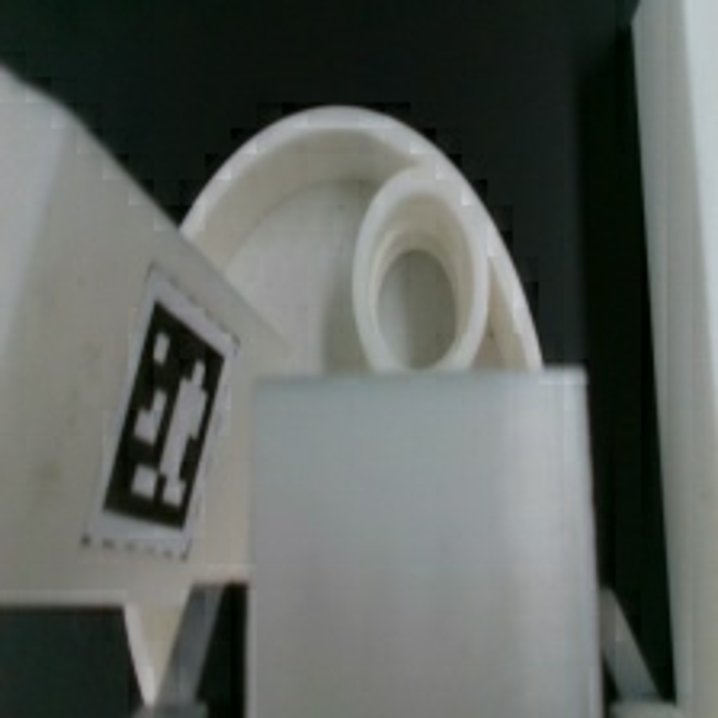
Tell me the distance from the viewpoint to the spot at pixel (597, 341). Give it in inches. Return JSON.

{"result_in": 5.6}

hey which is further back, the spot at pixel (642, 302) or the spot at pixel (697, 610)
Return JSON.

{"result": "spot at pixel (642, 302)"}

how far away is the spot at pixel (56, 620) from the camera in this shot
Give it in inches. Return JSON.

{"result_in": 6.1}

